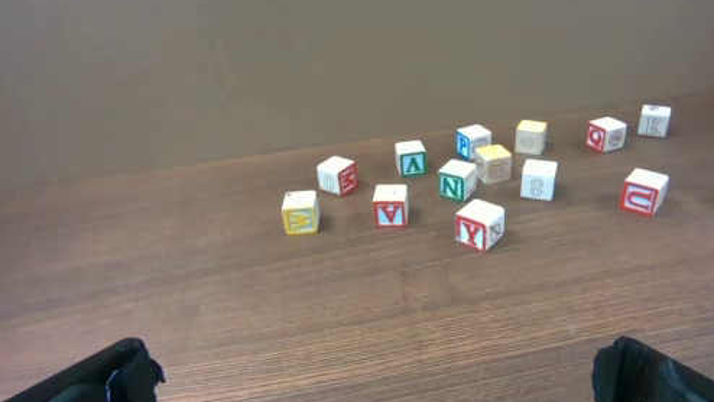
**Question:** Give the depth of the spot at x=336, y=39 relative to the camera. In inches, please. Use a full sentence.
**Answer:** Looking through the camera, the spot at x=336, y=39 is about 22.2 inches away.

**Question:** Camera distance of the spot at x=431, y=97? In inches, please. Use a full sentence.
**Answer:** Along the camera's viewing axis, the spot at x=431, y=97 is 24.1 inches out.

**Question:** Work out how far the spot at x=393, y=142 is from the camera's viewpoint. In inches, please. Use a full sentence.
**Answer:** By my estimate, the spot at x=393, y=142 is 24.1 inches from the camera.

**Question:** Along the viewing direction, how far away is the spot at x=233, y=294? In inches, please. Use a full sentence.
**Answer:** Relative to the camera, the spot at x=233, y=294 sits at a depth of 15.1 inches.

